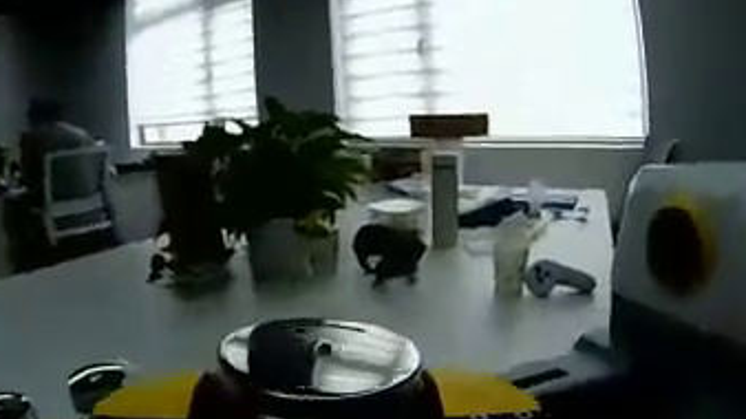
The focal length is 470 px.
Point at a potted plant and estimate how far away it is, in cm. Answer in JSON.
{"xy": [288, 173], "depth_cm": 91.9}
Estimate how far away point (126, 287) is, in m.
0.883
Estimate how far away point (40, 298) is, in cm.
79.9
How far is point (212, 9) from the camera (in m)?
3.327
